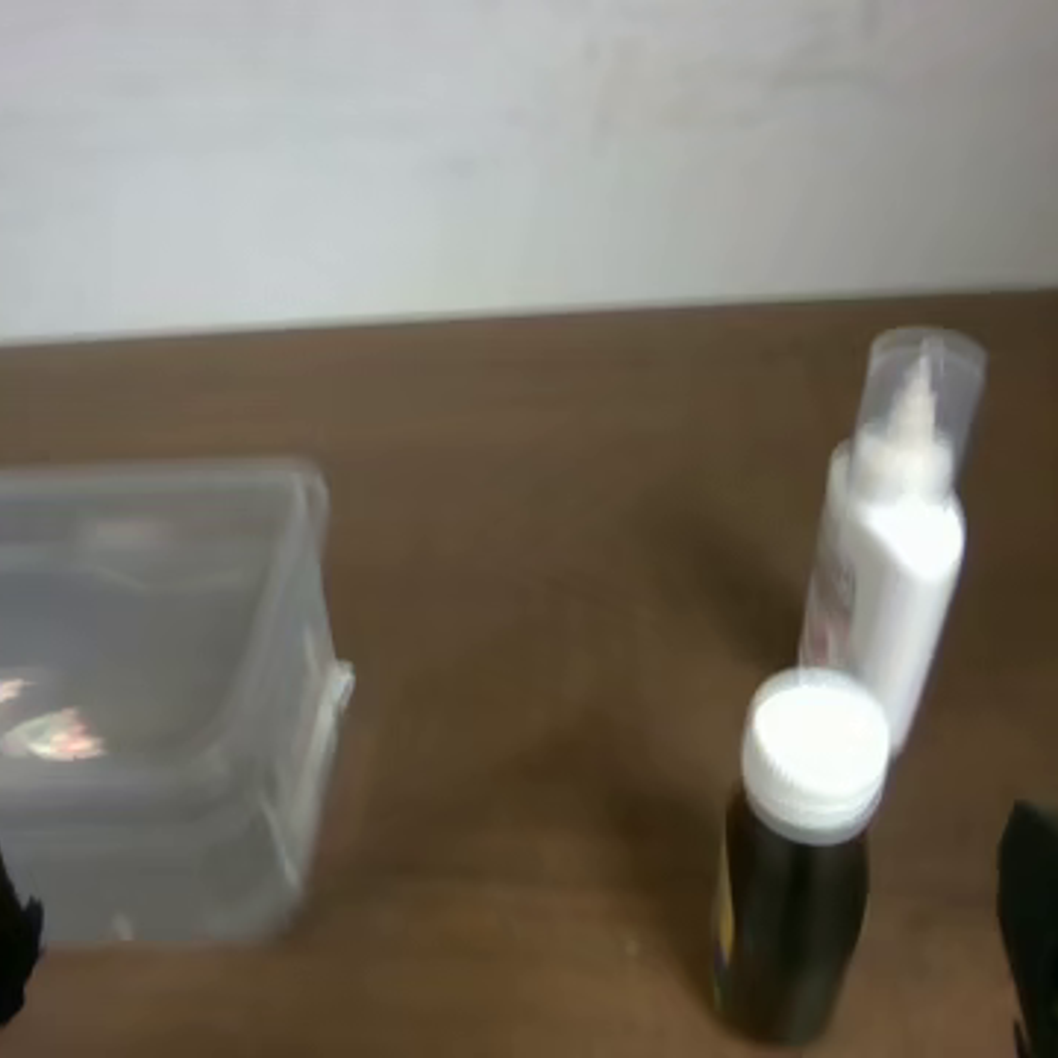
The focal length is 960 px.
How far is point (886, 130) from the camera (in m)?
0.535
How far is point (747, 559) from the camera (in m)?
0.412
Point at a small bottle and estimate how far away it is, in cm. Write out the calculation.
Pixel: (815, 747)
Opposite edges: (725, 846), (864, 866)
Span in pixels = √((864 − 725)² + (866 − 846)²) = 140 px
Actual span ≈ 3.1 cm
Depth = focal length × actual span ÷ span in pixels = 960 × 3.1 ÷ 140 = 21.3 cm
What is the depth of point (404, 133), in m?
0.561
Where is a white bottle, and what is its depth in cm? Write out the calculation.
Pixel: (889, 562)
Opposite edges: (823, 525), (962, 548)
Span in pixels = √((962 − 823)² + (548 − 525)²) = 141 px
Actual span ≈ 4.0 cm
Depth = focal length × actual span ÷ span in pixels = 960 × 4.0 ÷ 141 = 27.2 cm
